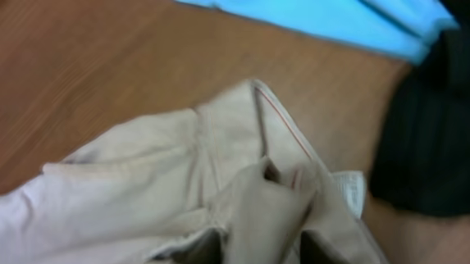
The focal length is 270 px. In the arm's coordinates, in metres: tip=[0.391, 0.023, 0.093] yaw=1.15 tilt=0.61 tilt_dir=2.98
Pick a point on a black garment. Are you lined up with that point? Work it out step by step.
Black garment: pixel (448, 169)
Going straight down, the gripper lands at: (284, 216)
Error right in the image ≈ 0.107 m
Error up in the image ≈ 0.033 m
Image right, in the arm's axes = (cos(yaw), sin(yaw)) = (cos(1.15), sin(1.15)) = (0.408, 0.913)
Image up, in the arm's axes = (-sin(yaw), cos(yaw)) = (-0.913, 0.408)
Move = error right · image right + error up · image up = 0.107 · (0.408, 0.913) + 0.033 · (-0.913, 0.408) = (0.014, 0.111) m
Target = tip + move = (0.391, 0.023) + (0.014, 0.111) = (0.405, 0.134) m
Length of the move = √(0.014² + 0.111²) = 0.112 m
Lined up (within 0.02 m)? 0.112 ≥ 0.02, so no
